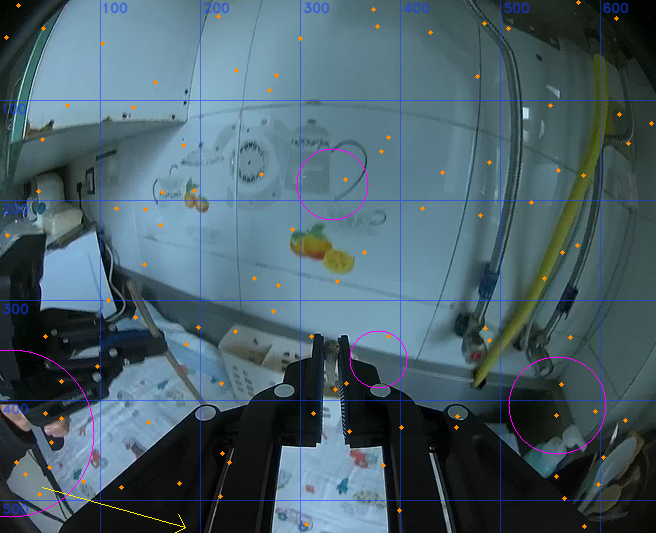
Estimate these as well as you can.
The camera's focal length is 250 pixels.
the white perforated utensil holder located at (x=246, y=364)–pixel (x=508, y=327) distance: 385 millimeters.
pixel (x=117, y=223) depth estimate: 497 millimeters.
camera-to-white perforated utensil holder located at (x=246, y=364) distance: 318 millimeters.
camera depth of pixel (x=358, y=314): 387 millimeters.
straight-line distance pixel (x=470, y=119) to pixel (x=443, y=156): 65 millimeters.
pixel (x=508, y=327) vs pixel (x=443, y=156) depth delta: 44 millimeters.
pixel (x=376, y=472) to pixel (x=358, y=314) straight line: 260 millimeters.
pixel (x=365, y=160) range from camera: 292 millimeters.
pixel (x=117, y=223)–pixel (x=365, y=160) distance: 650 millimeters.
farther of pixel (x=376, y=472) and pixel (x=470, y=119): Pixel (x=376, y=472).
